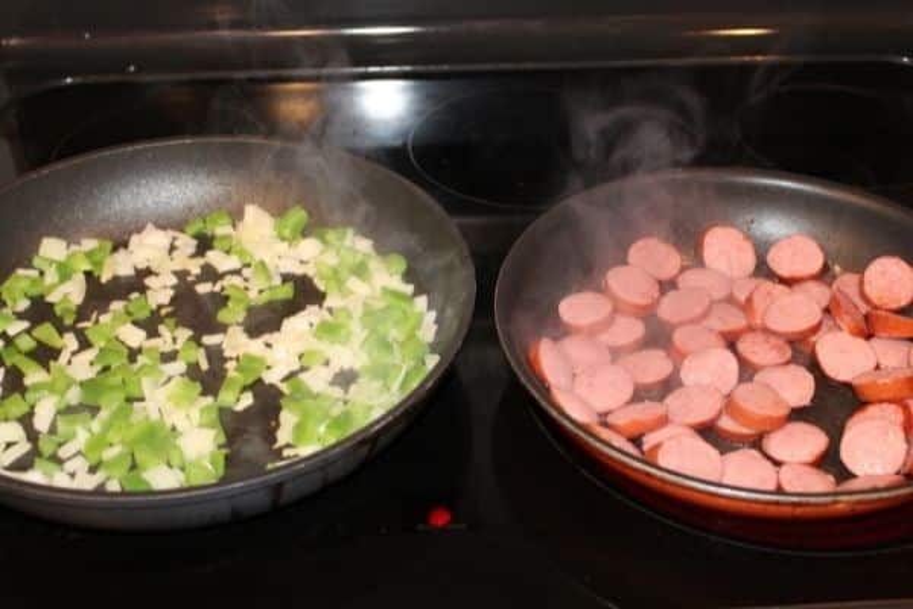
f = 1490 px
In the real world, how long is the sliced sausage near (796, 443)? -> About 3.5 cm
Can you tell how far the sliced sausage near (796, 443) is from the camera? -> About 76.1 cm
